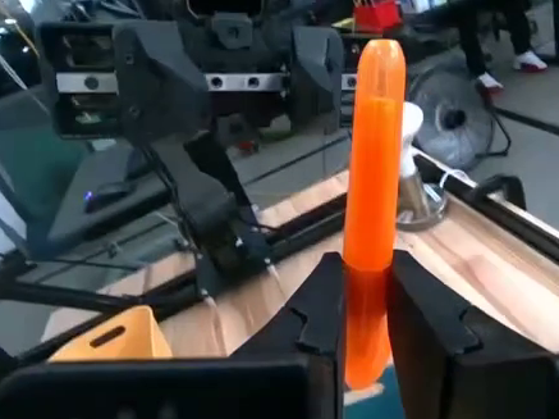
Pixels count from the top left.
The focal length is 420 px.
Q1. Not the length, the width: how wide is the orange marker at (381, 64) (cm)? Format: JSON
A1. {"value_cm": 1.1}

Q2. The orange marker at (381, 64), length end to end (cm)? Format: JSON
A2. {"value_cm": 8.2}

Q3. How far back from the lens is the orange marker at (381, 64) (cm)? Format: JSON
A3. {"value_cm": 8.8}

